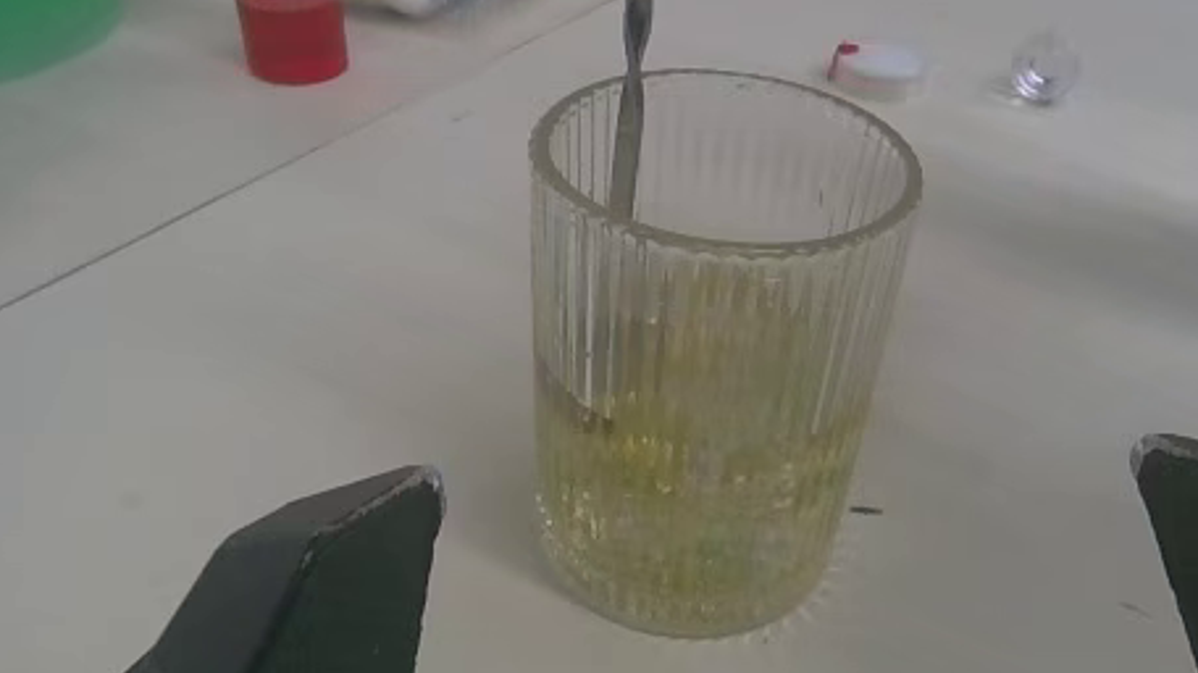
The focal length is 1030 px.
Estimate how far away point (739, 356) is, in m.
0.171
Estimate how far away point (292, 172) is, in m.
0.339
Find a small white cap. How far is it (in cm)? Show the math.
Pixel: (873, 69)
Edge pixels: (828, 70), (926, 70)
Size in the image = 926 - 828 = 98 px
True size ≈ 4.0 cm
Depth = focal length · true size / size in the image = 1030 · 4.0 / 98 = 42.0 cm
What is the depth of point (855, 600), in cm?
21.4
